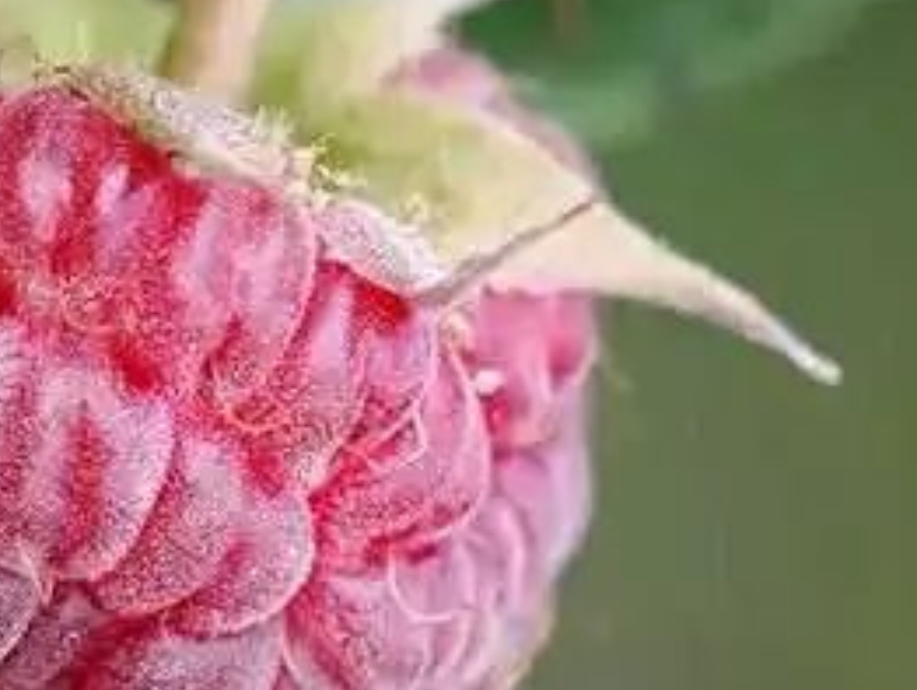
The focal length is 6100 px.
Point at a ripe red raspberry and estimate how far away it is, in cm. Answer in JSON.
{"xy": [113, 499], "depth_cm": 12.5}
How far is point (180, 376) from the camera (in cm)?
12.5
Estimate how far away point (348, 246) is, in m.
0.124
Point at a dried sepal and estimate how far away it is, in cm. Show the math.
Pixel: (526, 215)
Opposite edges: (337, 124), (834, 369)
Size in the image = √((834 − 337)² + (369 − 124)²) = 554 px
True size ≈ 1.2 cm
Distance = focal length × true size / size in the image = 6100 × 1.2 / 554 = 13.2 cm
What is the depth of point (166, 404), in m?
0.125
